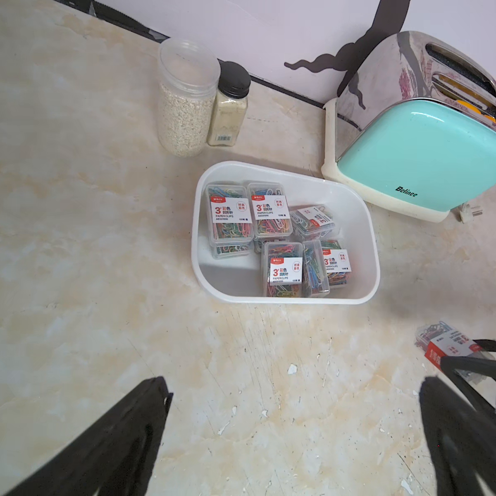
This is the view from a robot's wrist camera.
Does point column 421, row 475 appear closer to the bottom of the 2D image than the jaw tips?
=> Yes.
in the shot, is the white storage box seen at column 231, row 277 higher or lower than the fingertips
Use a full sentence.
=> The white storage box seen at column 231, row 277 is higher in the shot.
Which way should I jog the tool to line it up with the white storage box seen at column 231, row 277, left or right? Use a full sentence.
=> With the gripper as reference, the white storage box sits to the left.
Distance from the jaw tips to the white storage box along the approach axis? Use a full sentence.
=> The gripper's remaining advance to be level with the white storage box is 9.1 inches.
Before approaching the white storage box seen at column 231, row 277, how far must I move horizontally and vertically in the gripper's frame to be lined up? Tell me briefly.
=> Shift 2.8 inches to the left and 4.4 inches down.
